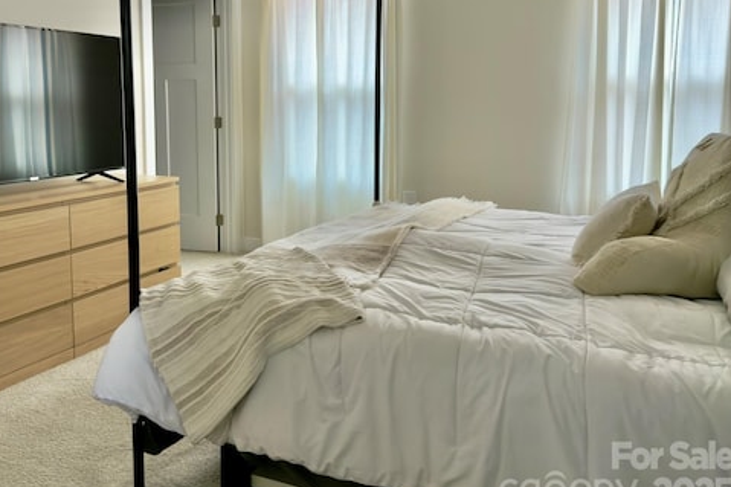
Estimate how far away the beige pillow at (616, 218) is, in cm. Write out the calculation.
Edges: (573, 244), (660, 202)
True size: about 32.9 cm
Size in the image = sqrt((660 - 573)^2 + (244 - 202)^2) = 97 px
Focal length: about 640 px
Depth = focal length * true size / size in the image = 640 * 32.9 / 97 = 217.1 cm
